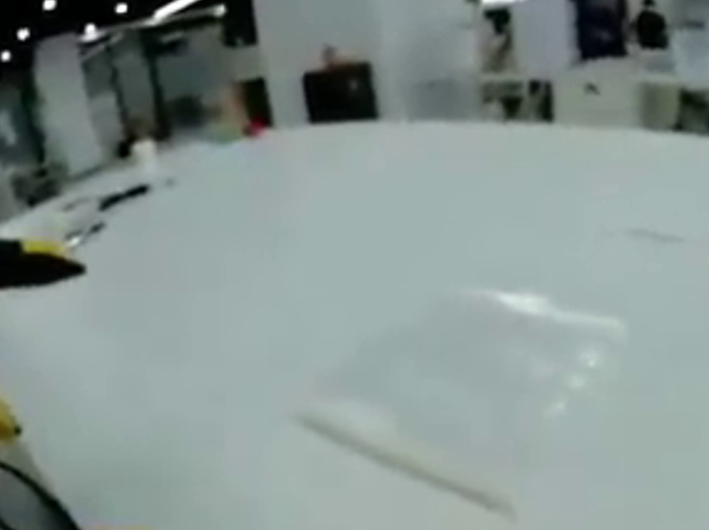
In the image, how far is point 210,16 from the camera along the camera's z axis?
190.33 inches

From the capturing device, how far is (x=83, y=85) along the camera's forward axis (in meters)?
4.68

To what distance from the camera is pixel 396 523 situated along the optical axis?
0.26 m

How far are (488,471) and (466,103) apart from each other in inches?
117.49

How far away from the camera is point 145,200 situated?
110.5 cm

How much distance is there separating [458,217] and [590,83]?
74.98 inches

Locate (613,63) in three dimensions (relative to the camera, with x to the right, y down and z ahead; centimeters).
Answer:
(128.0, -104.9, 231.0)

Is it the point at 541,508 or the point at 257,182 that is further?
the point at 257,182

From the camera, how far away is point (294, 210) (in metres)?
0.81

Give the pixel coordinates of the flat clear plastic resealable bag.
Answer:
(461, 374)

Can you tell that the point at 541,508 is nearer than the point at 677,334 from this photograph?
Yes

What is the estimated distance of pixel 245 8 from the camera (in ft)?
9.71

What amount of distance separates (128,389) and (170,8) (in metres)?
5.48

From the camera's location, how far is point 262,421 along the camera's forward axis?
1.192 ft

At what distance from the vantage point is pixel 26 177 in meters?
3.93

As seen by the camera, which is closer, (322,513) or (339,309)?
(322,513)

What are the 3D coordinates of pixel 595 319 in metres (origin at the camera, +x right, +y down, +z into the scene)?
(0.198, 0.045, 0.401)

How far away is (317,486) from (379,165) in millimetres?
759
